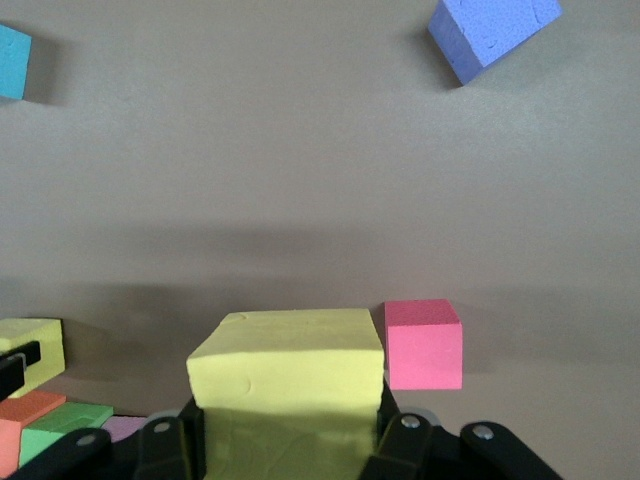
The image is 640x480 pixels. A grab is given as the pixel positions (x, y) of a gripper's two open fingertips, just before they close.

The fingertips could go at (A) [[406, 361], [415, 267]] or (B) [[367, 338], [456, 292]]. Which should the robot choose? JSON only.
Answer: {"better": "B", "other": "finger_hits_object"}

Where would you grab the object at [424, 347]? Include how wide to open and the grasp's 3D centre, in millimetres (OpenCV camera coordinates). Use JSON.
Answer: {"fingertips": [[375, 342], [466, 340]], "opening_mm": 82, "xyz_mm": [89, 90, 350]}

